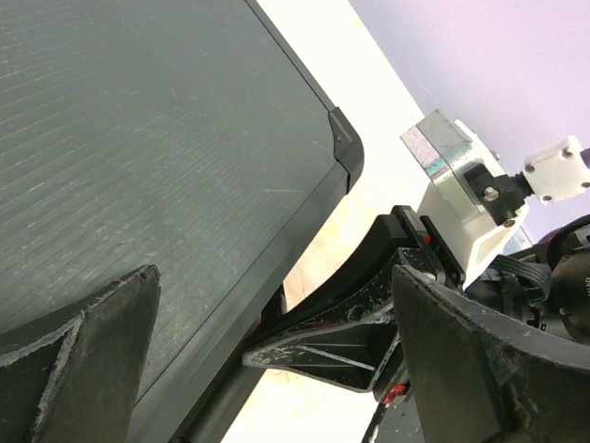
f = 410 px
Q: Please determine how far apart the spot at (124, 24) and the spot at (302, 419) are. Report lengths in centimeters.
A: 26.7 cm
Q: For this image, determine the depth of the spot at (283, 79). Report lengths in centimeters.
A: 24.4 cm
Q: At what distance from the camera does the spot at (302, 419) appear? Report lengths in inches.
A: 11.3 in
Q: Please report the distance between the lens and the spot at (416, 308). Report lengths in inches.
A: 4.9 in
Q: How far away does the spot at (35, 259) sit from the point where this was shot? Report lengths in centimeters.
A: 12.5 cm
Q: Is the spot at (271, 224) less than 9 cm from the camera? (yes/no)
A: No
